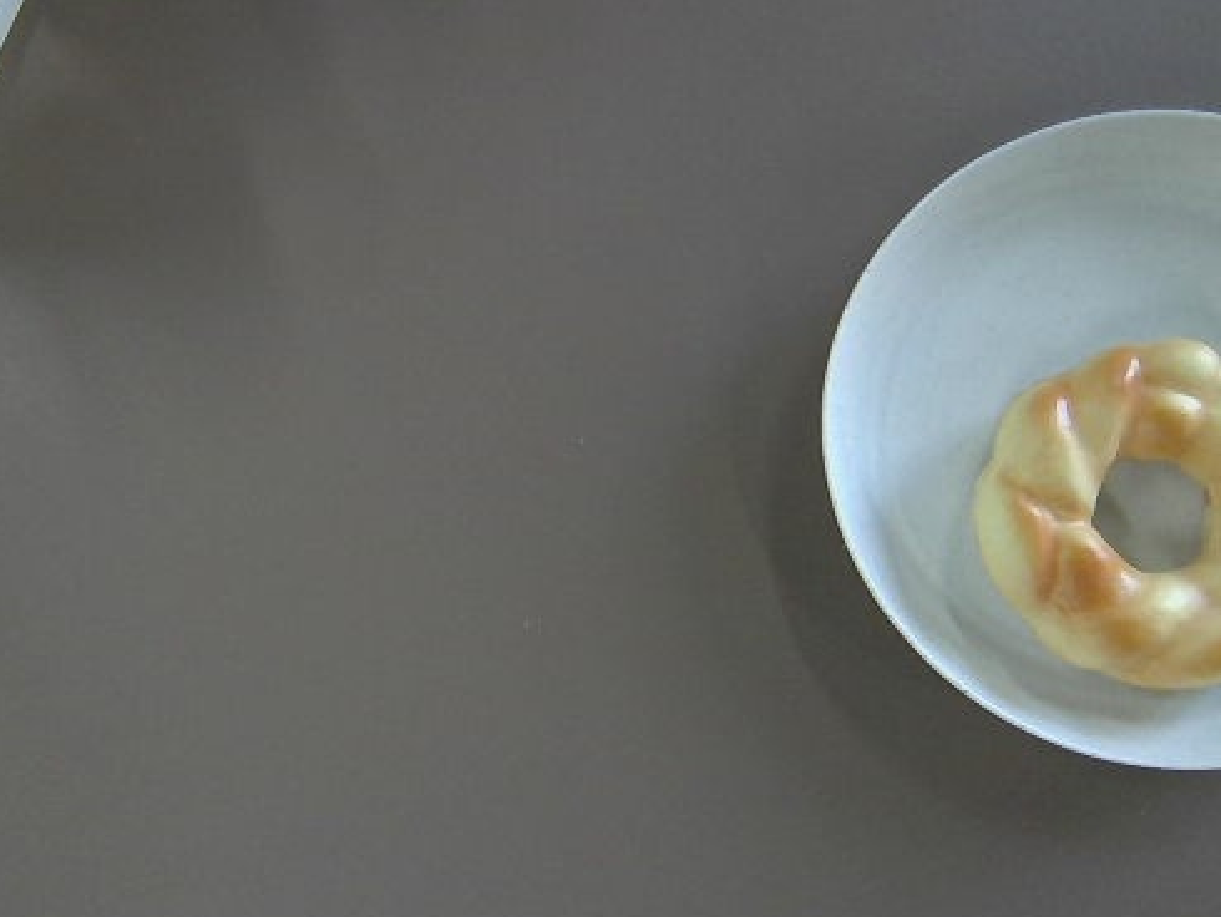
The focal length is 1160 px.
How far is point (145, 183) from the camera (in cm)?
41.9
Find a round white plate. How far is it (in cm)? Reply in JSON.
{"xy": [1097, 235], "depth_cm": 36.7}
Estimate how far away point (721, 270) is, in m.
0.388
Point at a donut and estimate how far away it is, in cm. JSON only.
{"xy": [1179, 629], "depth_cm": 32.6}
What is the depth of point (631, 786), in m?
0.370
